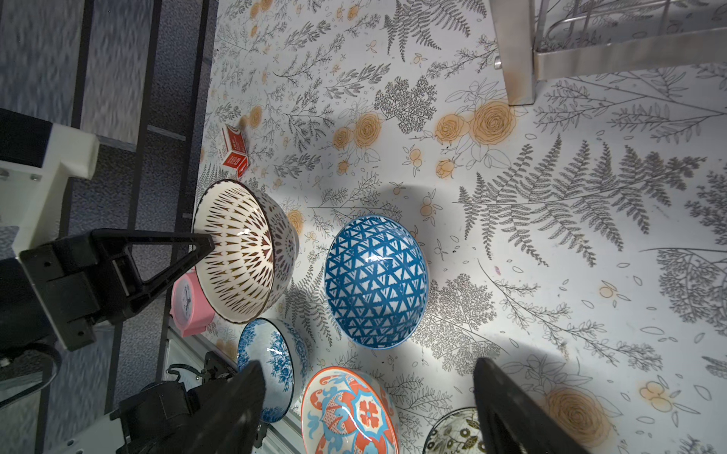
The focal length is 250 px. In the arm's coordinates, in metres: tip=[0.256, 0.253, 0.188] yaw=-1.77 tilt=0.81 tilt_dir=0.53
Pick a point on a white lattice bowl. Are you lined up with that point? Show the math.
White lattice bowl: at (246, 271)
Going straight down, the gripper lands at: (475, 305)
Offset right in the image: about -0.191 m
Offset up in the image: about 0.026 m
Image right, in the arm's axes = (cos(yaw), sin(yaw)) = (cos(-1.77), sin(-1.77)) = (-0.198, -0.980)
Image up, in the arm's axes = (-sin(yaw), cos(yaw)) = (0.980, -0.198)
Move = offset right * image right + offset up * image up = -0.191 * (-0.198, -0.980) + 0.026 * (0.980, -0.198) = (0.063, 0.182) m
New position = tip + move = (0.256, 0.253) + (0.063, 0.182) = (0.319, 0.435) m
Distance to move = sqrt(0.063^2 + 0.182^2) = 0.193 m
Lined up (within 0.02 m)? 0.193 >= 0.02, so no
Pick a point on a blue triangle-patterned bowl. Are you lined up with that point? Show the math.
Blue triangle-patterned bowl: at (377, 276)
Going straight down, the gripper lands at: (475, 305)
Offset right in the image: about -0.101 m
Offset up in the image: about 0.020 m
Image right, in the arm's axes = (cos(yaw), sin(yaw)) = (cos(-1.77), sin(-1.77)) = (-0.198, -0.980)
Image up, in the arm's axes = (-sin(yaw), cos(yaw)) = (0.980, -0.198)
Move = offset right * image right + offset up * image up = -0.101 * (-0.198, -0.980) + 0.020 * (0.980, -0.198) = (0.040, 0.095) m
New position = tip + move = (0.256, 0.253) + (0.040, 0.095) = (0.296, 0.348) m
Distance to move = sqrt(0.040^2 + 0.095^2) = 0.103 m
Lined up (within 0.02 m)? 0.103 >= 0.02, so no
